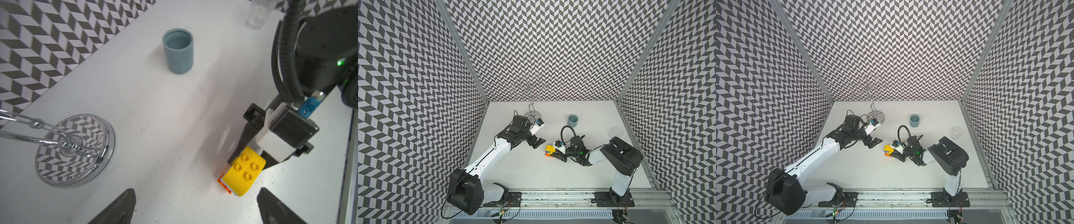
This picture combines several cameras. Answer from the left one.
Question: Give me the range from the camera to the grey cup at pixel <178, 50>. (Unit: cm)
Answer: 28.1

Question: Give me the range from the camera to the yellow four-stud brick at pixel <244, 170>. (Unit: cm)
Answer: 18.0

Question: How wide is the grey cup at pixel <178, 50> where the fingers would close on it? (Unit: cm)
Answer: 6.9

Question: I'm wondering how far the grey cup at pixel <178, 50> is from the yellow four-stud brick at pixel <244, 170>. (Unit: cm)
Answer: 25.5

